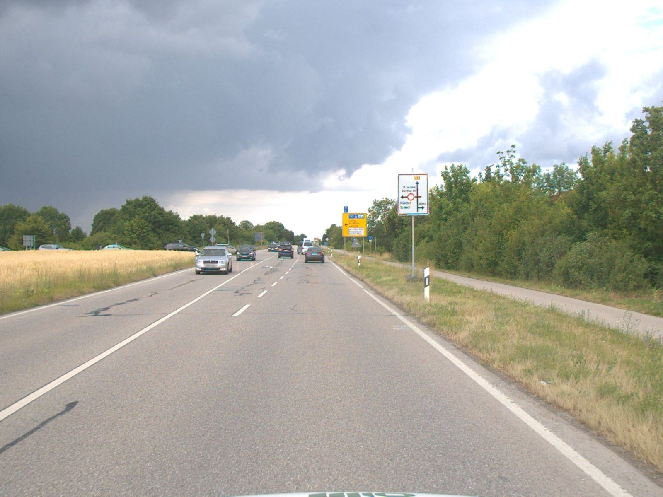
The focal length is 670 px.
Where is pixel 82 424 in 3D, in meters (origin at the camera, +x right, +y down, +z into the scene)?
(-2.12, 1.43, 5.69)

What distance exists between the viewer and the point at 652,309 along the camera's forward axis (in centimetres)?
1698

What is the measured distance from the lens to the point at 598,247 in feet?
82.3

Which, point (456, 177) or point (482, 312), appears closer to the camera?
point (482, 312)

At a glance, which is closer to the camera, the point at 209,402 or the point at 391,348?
the point at 209,402

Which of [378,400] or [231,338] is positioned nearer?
[378,400]

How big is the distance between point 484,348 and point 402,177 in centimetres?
1777

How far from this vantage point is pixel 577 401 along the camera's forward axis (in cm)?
637

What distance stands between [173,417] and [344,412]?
1559mm

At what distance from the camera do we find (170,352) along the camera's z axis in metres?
9.55

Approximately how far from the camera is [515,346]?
9.27 m

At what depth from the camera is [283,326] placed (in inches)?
509

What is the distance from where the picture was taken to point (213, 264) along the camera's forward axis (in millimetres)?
36360

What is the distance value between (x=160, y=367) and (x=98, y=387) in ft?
3.70

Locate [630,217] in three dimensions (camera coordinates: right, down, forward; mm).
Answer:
(10705, -1053, 24004)

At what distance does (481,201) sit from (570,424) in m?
42.2

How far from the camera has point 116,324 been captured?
522 inches

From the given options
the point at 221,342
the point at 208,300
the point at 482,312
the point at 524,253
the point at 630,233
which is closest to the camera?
the point at 221,342

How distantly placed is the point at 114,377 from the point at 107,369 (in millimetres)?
494

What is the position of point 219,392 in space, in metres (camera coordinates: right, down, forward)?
(-1.18, 1.45, 7.04)

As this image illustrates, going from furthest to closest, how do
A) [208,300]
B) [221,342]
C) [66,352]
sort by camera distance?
[208,300], [221,342], [66,352]

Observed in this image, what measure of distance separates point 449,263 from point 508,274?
45.0 ft

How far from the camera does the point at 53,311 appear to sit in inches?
650
